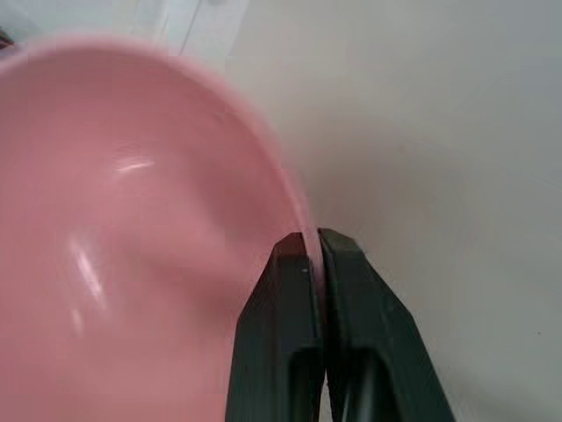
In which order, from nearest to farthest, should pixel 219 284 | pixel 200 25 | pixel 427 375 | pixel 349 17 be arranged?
pixel 427 375
pixel 219 284
pixel 349 17
pixel 200 25

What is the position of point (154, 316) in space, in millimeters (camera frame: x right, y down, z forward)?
(-51, 41, 138)

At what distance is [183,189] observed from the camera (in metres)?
0.131

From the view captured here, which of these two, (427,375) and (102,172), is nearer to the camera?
(427,375)

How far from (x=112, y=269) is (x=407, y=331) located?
12.1cm

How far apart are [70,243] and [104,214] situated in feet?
0.065

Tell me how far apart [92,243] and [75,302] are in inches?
1.03

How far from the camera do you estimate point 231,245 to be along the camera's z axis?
12.7 cm

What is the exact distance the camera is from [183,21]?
0.742 feet

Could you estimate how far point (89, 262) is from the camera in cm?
14.2

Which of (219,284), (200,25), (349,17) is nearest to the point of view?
(219,284)

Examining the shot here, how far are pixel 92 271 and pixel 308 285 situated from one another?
113mm

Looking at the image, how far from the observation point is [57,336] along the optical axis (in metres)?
0.143

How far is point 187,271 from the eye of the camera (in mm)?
133

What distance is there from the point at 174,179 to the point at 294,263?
7.7 cm

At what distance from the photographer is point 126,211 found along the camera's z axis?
139 mm

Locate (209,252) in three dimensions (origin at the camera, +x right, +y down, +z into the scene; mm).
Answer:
(-27, 15, 130)

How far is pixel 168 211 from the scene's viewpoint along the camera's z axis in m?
0.135

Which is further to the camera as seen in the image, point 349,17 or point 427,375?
point 349,17

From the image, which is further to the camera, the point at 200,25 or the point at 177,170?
the point at 200,25

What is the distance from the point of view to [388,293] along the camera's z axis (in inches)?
2.60

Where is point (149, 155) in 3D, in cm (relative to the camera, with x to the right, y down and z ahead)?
(-4.9, -2.2, 12.9)
